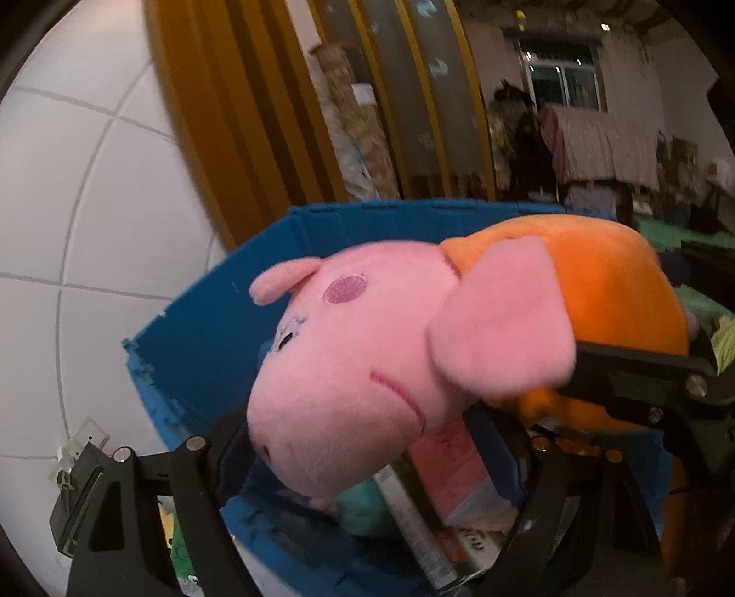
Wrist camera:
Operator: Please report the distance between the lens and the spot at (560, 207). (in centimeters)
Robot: Looks like 26.7 cm.
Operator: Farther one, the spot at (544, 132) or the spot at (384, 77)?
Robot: The spot at (544, 132) is further away.
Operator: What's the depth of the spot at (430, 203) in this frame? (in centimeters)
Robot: Somewhere near 36.4 cm.
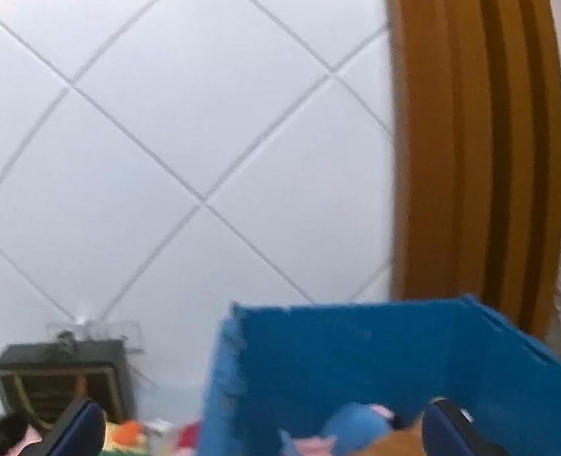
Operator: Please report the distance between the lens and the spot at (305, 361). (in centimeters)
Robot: Looks like 58.9 cm.
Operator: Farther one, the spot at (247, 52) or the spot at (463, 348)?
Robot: The spot at (247, 52) is further away.
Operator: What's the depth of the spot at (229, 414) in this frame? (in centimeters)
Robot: Somewhere near 30.2 cm.
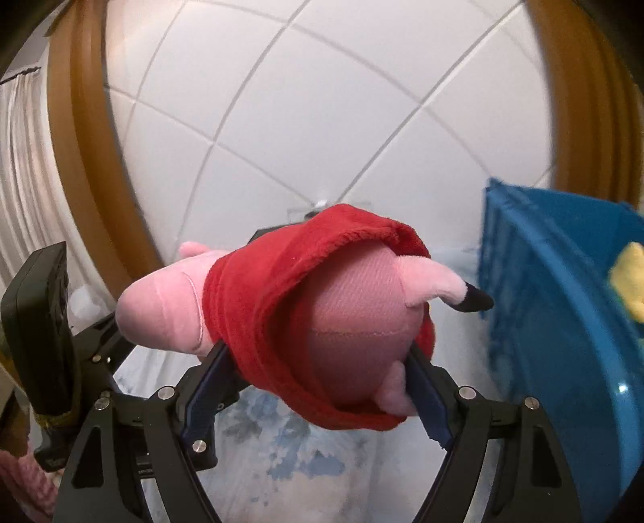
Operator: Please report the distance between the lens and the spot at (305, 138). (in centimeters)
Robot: Looks like 60.5 cm.
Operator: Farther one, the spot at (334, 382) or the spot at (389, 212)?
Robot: The spot at (389, 212) is further away.
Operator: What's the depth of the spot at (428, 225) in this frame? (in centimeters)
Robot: Somewhere near 67.5 cm.
